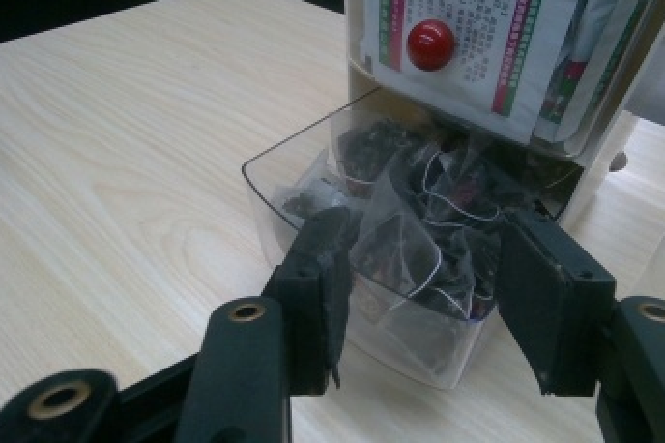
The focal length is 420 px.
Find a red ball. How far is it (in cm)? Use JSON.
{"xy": [430, 39], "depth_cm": 14.5}
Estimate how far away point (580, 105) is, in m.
0.15
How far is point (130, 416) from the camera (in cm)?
5.8
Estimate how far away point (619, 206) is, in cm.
30.0
